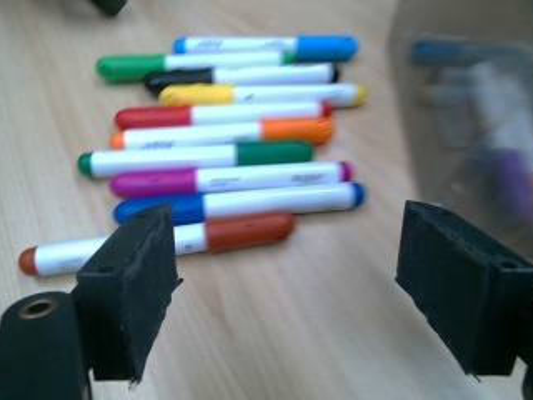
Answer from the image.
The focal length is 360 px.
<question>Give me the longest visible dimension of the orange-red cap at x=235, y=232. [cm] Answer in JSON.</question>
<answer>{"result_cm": 4.4}</answer>
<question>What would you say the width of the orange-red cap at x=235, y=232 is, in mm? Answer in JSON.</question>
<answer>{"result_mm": 15}</answer>
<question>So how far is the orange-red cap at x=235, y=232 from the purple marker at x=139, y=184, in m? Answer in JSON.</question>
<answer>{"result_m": 0.058}</answer>
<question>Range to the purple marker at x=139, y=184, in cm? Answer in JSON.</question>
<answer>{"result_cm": 19.2}</answer>
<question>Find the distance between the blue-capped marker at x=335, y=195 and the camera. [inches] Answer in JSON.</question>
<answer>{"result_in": 7.8}</answer>
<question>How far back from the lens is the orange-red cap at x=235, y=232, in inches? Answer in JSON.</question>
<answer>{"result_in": 7.2}</answer>
